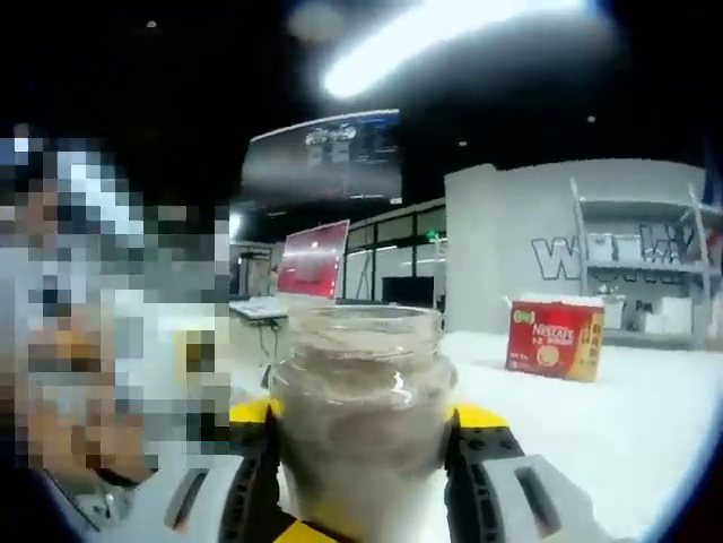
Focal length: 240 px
### How far off is the point at 460,175 from whoever took this picture? Give it in feet.
About 8.5 ft.

### Tell me how far into the scene the point at 421,393 sits, measured from the camera. Give it in feet.
About 0.2 ft.

### From this vantage point, how far off is the point at 390,287? Give it in feet.
About 13.0 ft.

### Depth difference? the point at 371,272 vs. the point at 407,389. Give it in feet.
About 15.1 ft.

### Check: the point at 433,119 nearer than 10 ft to camera?
Yes.

